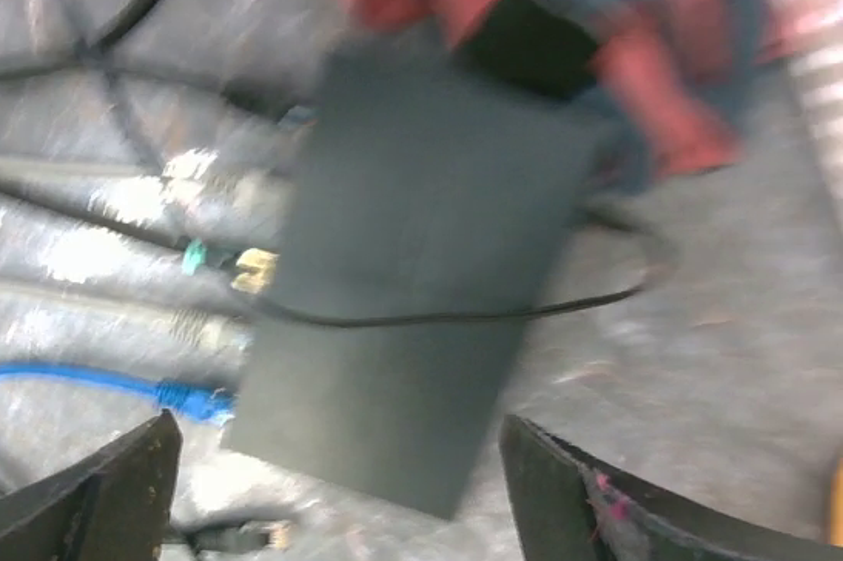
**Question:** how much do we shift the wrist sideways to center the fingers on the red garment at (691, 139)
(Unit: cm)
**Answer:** right: 11.7 centimeters

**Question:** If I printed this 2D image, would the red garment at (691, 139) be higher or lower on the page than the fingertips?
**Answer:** higher

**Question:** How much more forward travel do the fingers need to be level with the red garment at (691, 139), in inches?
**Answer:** 3.9 inches

